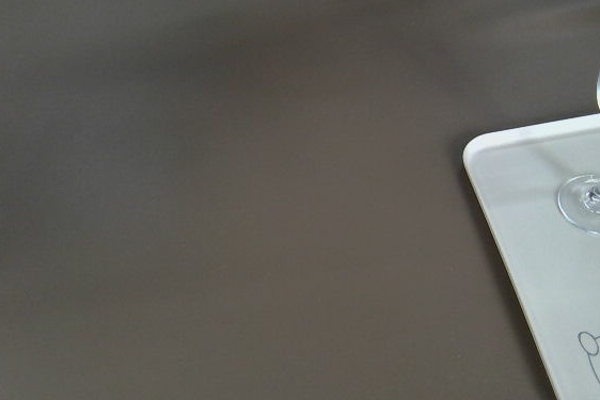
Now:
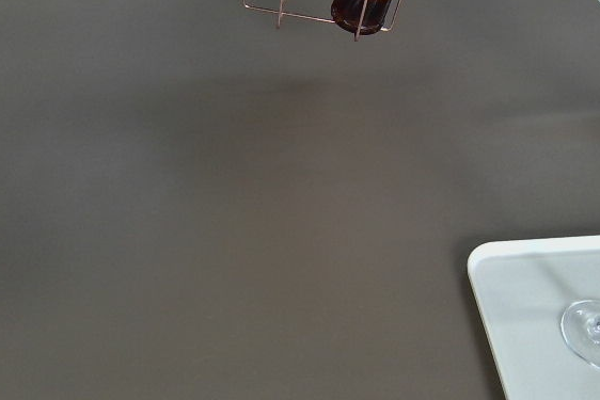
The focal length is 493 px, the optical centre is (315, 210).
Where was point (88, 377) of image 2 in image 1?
[117, 299]
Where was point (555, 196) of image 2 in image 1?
[547, 85]
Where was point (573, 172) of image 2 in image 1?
[564, 60]
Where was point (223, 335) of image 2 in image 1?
[237, 249]
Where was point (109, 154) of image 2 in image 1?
[109, 104]
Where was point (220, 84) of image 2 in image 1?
[207, 26]
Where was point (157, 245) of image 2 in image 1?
[165, 180]
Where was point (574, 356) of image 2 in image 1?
[572, 227]
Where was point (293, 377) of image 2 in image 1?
[305, 276]
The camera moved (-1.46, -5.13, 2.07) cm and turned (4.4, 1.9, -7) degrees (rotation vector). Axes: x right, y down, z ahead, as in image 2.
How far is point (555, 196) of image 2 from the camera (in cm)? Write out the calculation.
In image 1: (547, 85)
Lens distortion: small
Corrected for the turn = (547, 85) rotated by (-4.4, -1.9, 7) degrees = (535, 153)
Parallax in y = 153 - 196 = -43 px
Pixels from centre = 153 - 210 = -57 px
Depth = (focal length × move down - pixels from centre × move ahead) / parallax = (493 × (-5.13) - (-57) × 2.07) / (-43) = (-2529.09 - (-117.99)) / (-43) = -2411.1 / (-43) = 56.1 cm
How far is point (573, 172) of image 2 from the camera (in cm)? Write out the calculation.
In image 1: (564, 60)
Lens distortion: small
Corrected for the turn = (564, 60) rotated by (-4.4, -1.9, 7) degrees = (553, 132)
Parallax in y = 132 - 172 = -40 px
Pixels from centre = 132 - 210 = -78 px
Depth = (focal length × move down - pixels from centre × move ahead) / parallax = (493 × (-5.13) - (-78) × 2.07) / (-40) = (-2529.09 - (-161.46)) / (-40) = -2367.63 / (-40) = 59.2 cm
